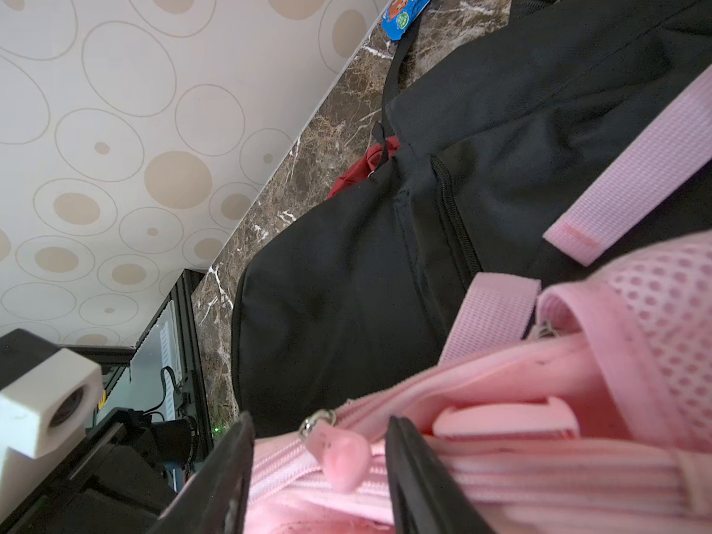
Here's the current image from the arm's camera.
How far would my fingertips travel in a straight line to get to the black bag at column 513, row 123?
Approximately 203 millimetres
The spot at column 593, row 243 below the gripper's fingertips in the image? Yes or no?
No
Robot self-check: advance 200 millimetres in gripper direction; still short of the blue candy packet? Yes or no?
Yes
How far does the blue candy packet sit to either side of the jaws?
83 millimetres to the right
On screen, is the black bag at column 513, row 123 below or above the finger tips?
Above
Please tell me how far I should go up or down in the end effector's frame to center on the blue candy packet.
169 millimetres up
